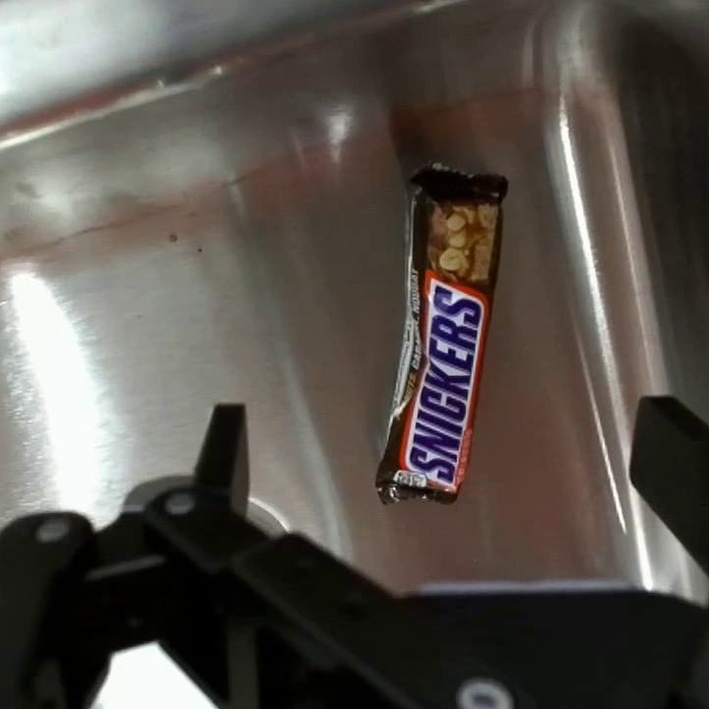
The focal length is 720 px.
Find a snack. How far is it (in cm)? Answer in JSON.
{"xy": [453, 227], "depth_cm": 26.0}
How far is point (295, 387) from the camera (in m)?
0.289
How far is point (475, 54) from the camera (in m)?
0.247
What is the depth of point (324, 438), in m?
0.296
